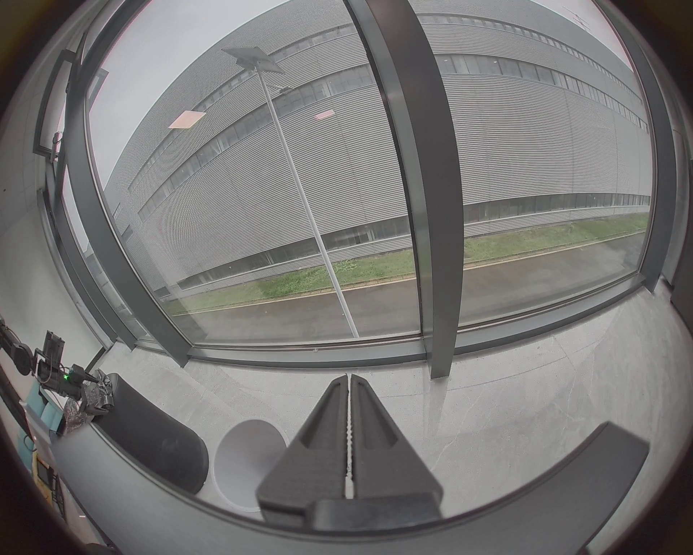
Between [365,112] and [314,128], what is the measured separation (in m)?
0.121

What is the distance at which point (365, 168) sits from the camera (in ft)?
1.309

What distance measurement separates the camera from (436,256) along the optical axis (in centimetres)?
32.5

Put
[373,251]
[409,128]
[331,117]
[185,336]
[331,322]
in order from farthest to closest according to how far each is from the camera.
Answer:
[185,336] > [331,322] > [373,251] > [331,117] > [409,128]

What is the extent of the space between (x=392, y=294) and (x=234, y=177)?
58.3cm

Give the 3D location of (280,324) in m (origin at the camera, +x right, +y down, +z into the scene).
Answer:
(-0.264, 0.188, 0.724)

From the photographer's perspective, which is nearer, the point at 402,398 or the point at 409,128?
the point at 409,128

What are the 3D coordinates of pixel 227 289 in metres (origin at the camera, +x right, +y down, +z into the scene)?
(-0.460, 0.043, 0.658)

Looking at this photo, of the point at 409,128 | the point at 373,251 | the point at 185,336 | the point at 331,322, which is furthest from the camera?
the point at 185,336

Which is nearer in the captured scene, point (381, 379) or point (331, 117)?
point (331, 117)

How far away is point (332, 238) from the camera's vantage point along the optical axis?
1.655 feet

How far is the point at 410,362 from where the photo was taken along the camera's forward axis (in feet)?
2.017

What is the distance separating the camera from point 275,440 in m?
0.392

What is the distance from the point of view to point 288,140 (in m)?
0.378

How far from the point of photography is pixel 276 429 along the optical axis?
33.7 centimetres

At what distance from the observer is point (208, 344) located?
91.4cm

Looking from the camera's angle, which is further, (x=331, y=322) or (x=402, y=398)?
(x=331, y=322)

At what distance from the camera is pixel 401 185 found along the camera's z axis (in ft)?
1.334

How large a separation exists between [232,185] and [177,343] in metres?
1.043

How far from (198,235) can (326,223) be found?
0.466 meters

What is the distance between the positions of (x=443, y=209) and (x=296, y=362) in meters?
0.727

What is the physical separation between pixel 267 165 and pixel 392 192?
32.4 cm

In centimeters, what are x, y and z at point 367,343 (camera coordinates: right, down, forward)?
(8.5, 25.0, 69.0)
